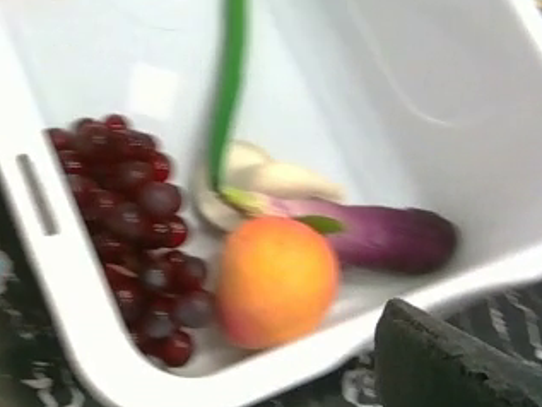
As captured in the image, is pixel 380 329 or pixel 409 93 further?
pixel 409 93

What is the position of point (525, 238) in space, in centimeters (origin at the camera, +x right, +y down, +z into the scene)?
(14.8, 2.1, 46.2)

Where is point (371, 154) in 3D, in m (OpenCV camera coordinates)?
(0.069, -0.035, 0.543)

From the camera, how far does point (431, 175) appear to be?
0.525 meters

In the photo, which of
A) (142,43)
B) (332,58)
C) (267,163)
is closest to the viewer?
(267,163)

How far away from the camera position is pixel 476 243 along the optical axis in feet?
1.634

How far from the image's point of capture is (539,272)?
14.77 inches

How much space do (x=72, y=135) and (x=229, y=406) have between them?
0.683ft

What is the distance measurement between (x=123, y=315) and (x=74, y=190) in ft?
0.246

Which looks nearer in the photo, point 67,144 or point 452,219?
point 67,144

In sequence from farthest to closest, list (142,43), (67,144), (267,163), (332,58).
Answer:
(332,58) → (142,43) → (267,163) → (67,144)

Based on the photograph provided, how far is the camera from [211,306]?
39.1 centimetres

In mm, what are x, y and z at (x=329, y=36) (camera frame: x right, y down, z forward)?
(41, -123, 561)

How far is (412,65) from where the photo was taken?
51.6 cm

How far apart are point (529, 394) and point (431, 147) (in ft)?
1.420

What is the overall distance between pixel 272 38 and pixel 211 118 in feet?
0.305

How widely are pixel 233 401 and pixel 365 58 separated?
32.5 cm

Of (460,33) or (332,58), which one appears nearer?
(460,33)

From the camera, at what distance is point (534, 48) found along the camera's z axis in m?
0.441

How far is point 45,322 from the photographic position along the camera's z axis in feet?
1.358

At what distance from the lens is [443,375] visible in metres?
0.116

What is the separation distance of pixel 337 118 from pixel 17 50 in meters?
0.229

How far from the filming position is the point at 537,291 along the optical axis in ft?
1.837
